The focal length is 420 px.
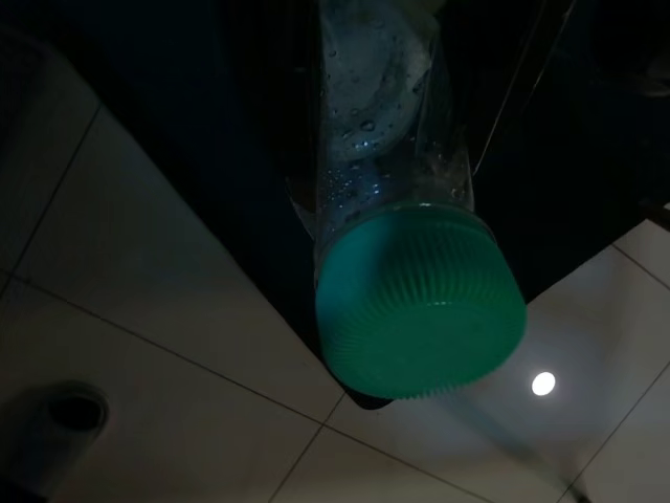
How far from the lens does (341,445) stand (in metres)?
0.875

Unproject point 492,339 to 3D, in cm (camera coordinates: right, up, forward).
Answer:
(2.5, -1.3, 6.8)

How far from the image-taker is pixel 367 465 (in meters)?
0.894

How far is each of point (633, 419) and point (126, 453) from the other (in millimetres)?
1122

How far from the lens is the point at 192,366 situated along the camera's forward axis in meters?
0.792

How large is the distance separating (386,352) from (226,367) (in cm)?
78.8

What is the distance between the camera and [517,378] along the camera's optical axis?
2.927 feet

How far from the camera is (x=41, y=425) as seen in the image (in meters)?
0.784

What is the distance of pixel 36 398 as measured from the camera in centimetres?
79.5

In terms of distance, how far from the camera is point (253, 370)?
80.8 centimetres

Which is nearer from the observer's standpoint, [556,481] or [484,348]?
[484,348]

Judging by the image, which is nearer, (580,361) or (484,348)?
(484,348)

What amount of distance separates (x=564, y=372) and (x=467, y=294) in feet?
3.278

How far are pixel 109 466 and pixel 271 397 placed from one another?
1.175 feet

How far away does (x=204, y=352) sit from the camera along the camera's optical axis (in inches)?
30.95

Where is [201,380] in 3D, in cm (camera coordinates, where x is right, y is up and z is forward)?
(-26.3, -23.2, 80.1)

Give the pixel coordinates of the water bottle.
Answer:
[403,262]
